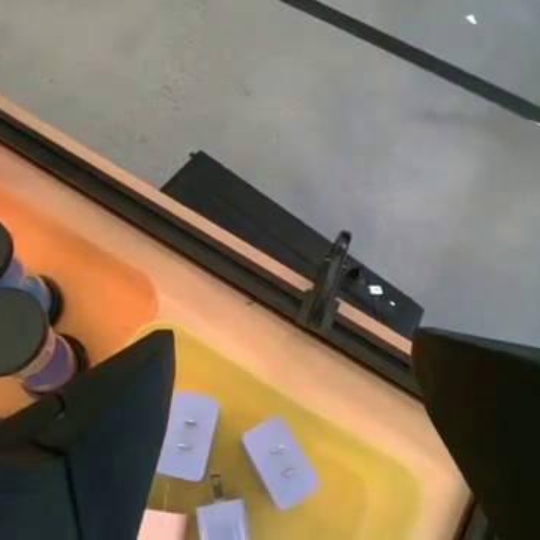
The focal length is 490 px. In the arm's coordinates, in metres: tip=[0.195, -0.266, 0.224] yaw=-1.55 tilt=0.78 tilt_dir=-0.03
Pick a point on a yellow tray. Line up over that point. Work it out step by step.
Yellow tray: at (365, 503)
Going straight down, the gripper lands at: (256, 432)
Error right in the picture ≈ 0.075 m
Error up in the picture ≈ -0.039 m
Picture right, in the arm's axes = (cos(yaw), sin(yaw)) = (cos(-1.55), sin(-1.55)) = (0.021, -1.000)
Picture up, in the arm's axes = (-sin(yaw), cos(yaw)) = (1.000, 0.021)
Move = error right * picture right + error up * picture up = 0.075 * (0.021, -1.000) + (-0.039) * (1.000, 0.021) = (-0.037, -0.076) m
Goal = tip + move = (0.195, -0.266) + (-0.037, -0.076) = (0.158, -0.342) m
Length of the move = sqrt((-0.037)^2 + (-0.076)^2) = 0.085 m
Lined up to begin with (within 0.02 m)? 0.085 >= 0.02, so no
